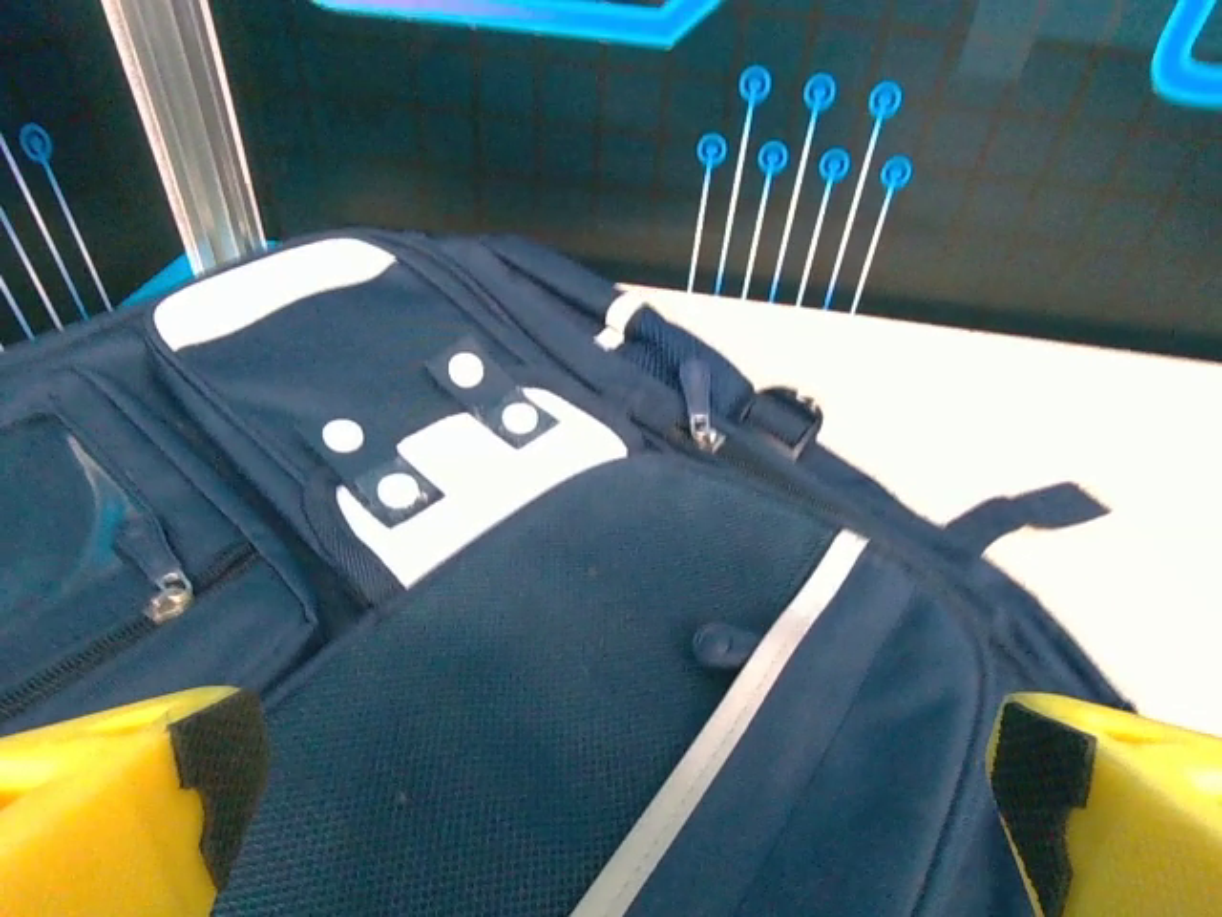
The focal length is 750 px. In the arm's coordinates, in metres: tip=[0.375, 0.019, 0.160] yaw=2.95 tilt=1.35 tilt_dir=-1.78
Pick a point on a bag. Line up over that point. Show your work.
Bag: pixel (663, 669)
Going straight down, the gripper lands: below the image
Offset right in the image ≈ 0.020 m
Offset up in the image ≈ 0.076 m
Image right, in the arm's axes = (cos(yaw), sin(yaw)) = (cos(2.95), sin(2.95)) = (-0.982, 0.190)
Image up, in the arm's axes = (-sin(yaw), cos(yaw)) = (-0.190, -0.982)
Move = offset right · image right + offset up · image up = 0.020 · (-0.982, 0.190) + 0.076 · (-0.190, -0.982) = (-0.034, -0.071) m
Target = tip + move = (0.375, 0.019) + (-0.034, -0.071) = (0.341, -0.052) m
Distance to move = √((-0.034)² + (-0.071)²) = 0.079 m
Lined up before the move (within 0.02 m)? 0.079 ≥ 0.02, so no
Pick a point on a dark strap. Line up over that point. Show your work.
Dark strap: pixel (787, 419)
Going straight down, the gripper lands: below the image
Offset right in the image ≈ 0.076 m
Offset up in the image ≈ 0.202 m
Image right, in the arm's axes = (cos(yaw), sin(yaw)) = (cos(2.95), sin(2.95)) = (-0.982, 0.190)
Image up, in the arm's axes = (-sin(yaw), cos(yaw)) = (-0.190, -0.982)
Move = offset right · image right + offset up · image up = 0.076 · (-0.982, 0.190) + 0.202 · (-0.190, -0.982) = (-0.113, -0.184) m
Target = tip + move = (0.375, 0.019) + (-0.113, -0.184) = (0.262, -0.165) m
Distance to move = √((-0.113)² + (-0.184)²) = 0.216 m
Lined up before the move (within 0.02 m)? 0.216 ≥ 0.02, so no
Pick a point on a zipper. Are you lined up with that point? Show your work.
Zipper: pixel (176, 593)
Going straight down, the gripper lands: below the image
Offset right in the image ≈ -0.127 m
Offset up in the image ≈ 0.093 m
Image right, in the arm's axes = (cos(yaw), sin(yaw)) = (cos(2.95), sin(2.95)) = (-0.982, 0.190)
Image up, in the arm's axes = (-sin(yaw), cos(yaw)) = (-0.190, -0.982)
Move = offset right · image right + offset up · image up = -0.127 · (-0.982, 0.190) + 0.093 · (-0.190, -0.982) = (0.107, -0.115) m
Target = tip + move = (0.375, 0.019) + (0.107, -0.115) = (0.482, -0.096) m
Distance to move = √(0.107² + (-0.115)²) = 0.157 m
Lined up (within 0.02 m)? 0.157 ≥ 0.02, so no
